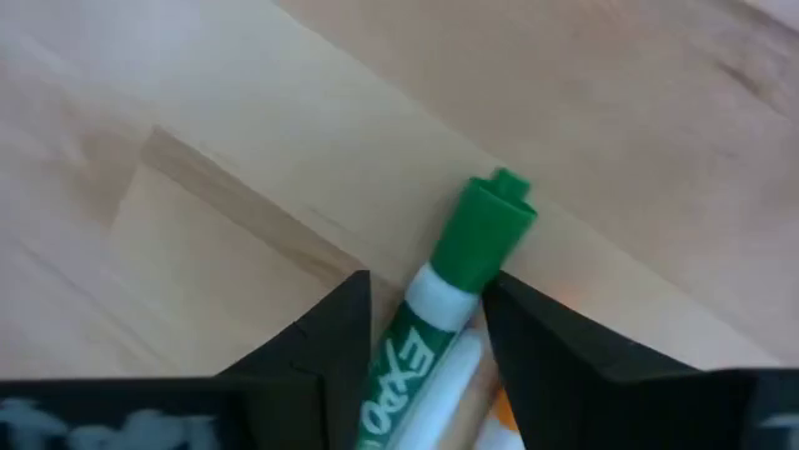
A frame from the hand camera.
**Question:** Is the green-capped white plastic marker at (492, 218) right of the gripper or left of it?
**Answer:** Right.

